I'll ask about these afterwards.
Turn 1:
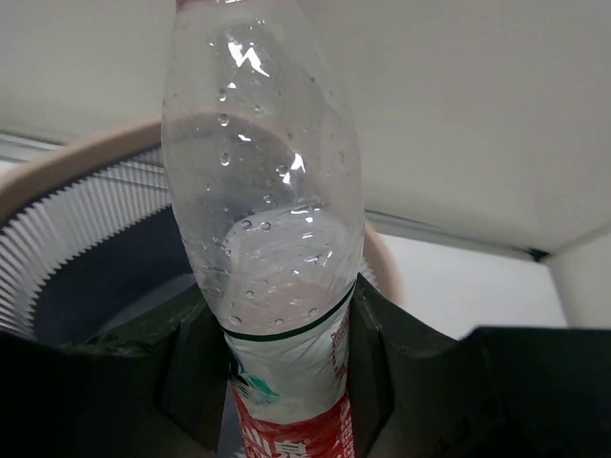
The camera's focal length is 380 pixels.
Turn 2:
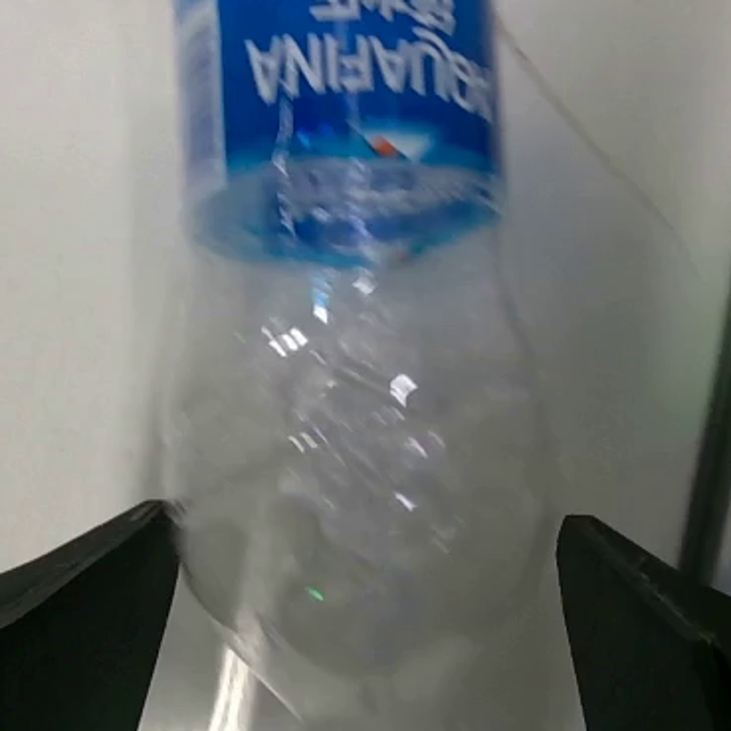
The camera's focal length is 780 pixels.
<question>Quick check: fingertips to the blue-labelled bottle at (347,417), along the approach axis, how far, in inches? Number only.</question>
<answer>0.7</answer>
